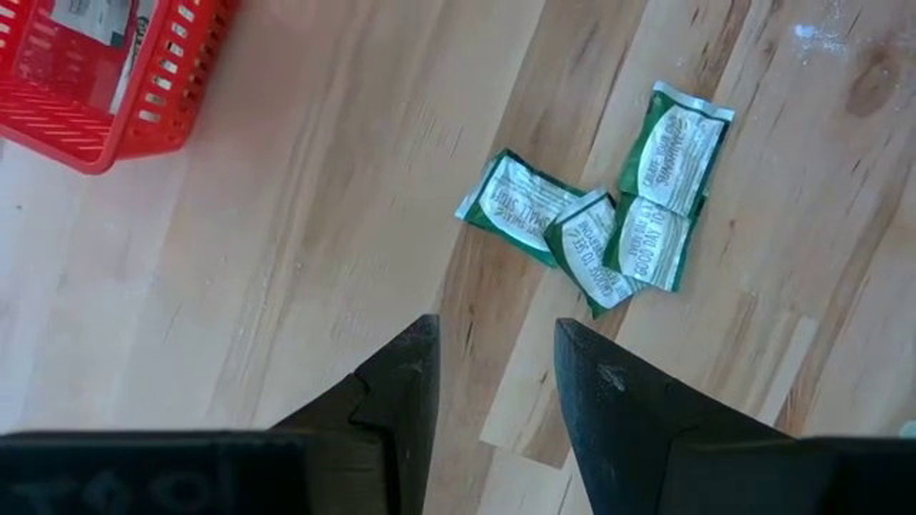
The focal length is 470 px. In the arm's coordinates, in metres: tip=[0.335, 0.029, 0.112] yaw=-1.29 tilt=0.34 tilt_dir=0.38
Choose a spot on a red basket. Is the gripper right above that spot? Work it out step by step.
Red basket: at (59, 66)
Spot straight below the gripper: (492, 300)
Offset right in the picture: about -0.201 m
Offset up in the picture: about 0.110 m
Picture right, in the arm's axes = (cos(yaw), sin(yaw)) = (cos(-1.29), sin(-1.29)) = (0.277, -0.961)
Picture up, in the arm's axes = (-sin(yaw), cos(yaw)) = (0.961, 0.277)
Move = offset right * picture right + offset up * picture up = -0.201 * (0.277, -0.961) + 0.110 * (0.961, 0.277) = (0.050, 0.224) m
Target = tip + move = (0.335, 0.029) + (0.050, 0.224) = (0.385, 0.253) m
Length of the move = sqrt(0.050^2 + 0.224^2) = 0.230 m
Lined up (within 0.02 m)? 0.230 >= 0.02, so no
